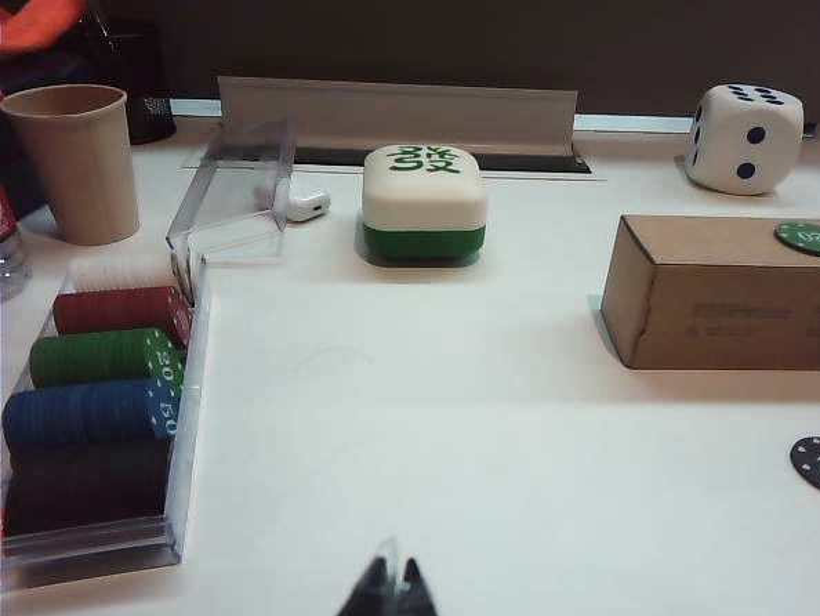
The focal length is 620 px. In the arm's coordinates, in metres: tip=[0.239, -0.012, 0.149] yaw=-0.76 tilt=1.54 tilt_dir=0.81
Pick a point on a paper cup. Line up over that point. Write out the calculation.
Paper cup: at (73, 158)
Where the gripper would land: below the picture
Offset right in the picture ~ -0.239 m
Offset up in the picture ~ 0.344 m
Picture right, in the arm's axes = (cos(yaw), sin(yaw)) = (cos(-0.76), sin(-0.76)) = (0.725, -0.689)
Picture up, in the arm's axes = (-sin(yaw), cos(yaw)) = (0.689, 0.725)
Move = offset right * picture right + offset up * picture up = -0.239 * (0.725, -0.689) + 0.344 * (0.689, 0.725) = (0.064, 0.414) m
Goal = tip + move = (0.239, -0.012) + (0.064, 0.414) = (0.303, 0.402) m
Distance to move = sqrt(0.064**2 + 0.414**2) = 0.419 m
Already lined up (within 0.02 m)? 0.419 >= 0.02, so no
